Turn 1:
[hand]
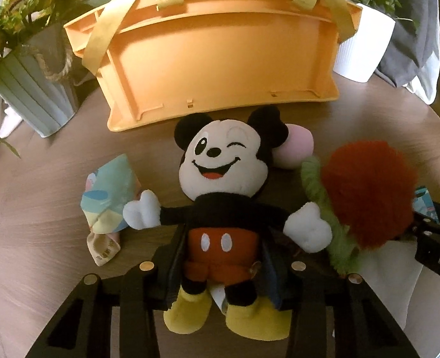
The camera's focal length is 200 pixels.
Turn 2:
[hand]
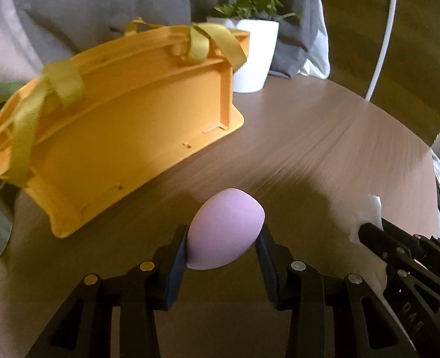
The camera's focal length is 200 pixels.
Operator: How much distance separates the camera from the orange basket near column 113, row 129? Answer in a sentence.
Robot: Along the camera's viewing axis, the orange basket near column 113, row 129 is 14.8 cm out.
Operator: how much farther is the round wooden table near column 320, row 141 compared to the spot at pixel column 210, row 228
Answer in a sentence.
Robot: Depth-wise, the round wooden table near column 320, row 141 exceeds the spot at pixel column 210, row 228 by 17.0 cm.
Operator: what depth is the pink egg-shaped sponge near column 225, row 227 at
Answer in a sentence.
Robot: The depth of the pink egg-shaped sponge near column 225, row 227 is 9.8 cm.
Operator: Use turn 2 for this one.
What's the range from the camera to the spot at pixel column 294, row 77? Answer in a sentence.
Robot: The distance from the camera to the spot at pixel column 294, row 77 comes out to 45.2 cm.
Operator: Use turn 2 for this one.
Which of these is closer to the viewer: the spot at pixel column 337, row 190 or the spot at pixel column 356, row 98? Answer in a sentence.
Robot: Comparing the spot at pixel column 337, row 190 with the spot at pixel column 356, row 98, the nearer to the camera is the spot at pixel column 337, row 190.
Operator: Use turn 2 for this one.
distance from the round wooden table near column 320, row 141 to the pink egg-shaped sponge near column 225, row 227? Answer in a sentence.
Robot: From the round wooden table near column 320, row 141 to the pink egg-shaped sponge near column 225, row 227 it is 24.2 cm.
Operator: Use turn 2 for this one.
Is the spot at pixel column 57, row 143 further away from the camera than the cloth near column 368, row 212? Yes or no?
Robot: no
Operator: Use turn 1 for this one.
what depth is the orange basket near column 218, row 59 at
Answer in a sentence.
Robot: From the lens, the orange basket near column 218, row 59 is about 15.7 cm away.
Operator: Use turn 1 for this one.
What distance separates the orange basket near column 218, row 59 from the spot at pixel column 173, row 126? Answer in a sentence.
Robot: The estimated distance from the spot at pixel column 173, row 126 to the orange basket near column 218, row 59 is 8.4 cm.
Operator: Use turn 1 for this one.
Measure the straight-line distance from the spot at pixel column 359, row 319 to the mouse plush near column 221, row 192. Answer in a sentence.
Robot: The vector from the spot at pixel column 359, row 319 to the mouse plush near column 221, row 192 has a length of 9.0 cm.
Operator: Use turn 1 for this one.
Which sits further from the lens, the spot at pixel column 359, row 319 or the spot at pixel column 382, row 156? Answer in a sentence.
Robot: Given the spot at pixel column 382, row 156 and the spot at pixel column 359, row 319, the farther one from the lens is the spot at pixel column 382, row 156.
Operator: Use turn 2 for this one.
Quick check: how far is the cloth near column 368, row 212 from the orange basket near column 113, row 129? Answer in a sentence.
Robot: The actual distance between the cloth near column 368, row 212 and the orange basket near column 113, row 129 is close to 23.4 cm.
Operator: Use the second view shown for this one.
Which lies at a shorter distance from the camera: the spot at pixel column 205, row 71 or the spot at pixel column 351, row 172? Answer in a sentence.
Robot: When the spot at pixel column 205, row 71 and the spot at pixel column 351, row 172 are compared by distance to the camera, the closer is the spot at pixel column 205, row 71.
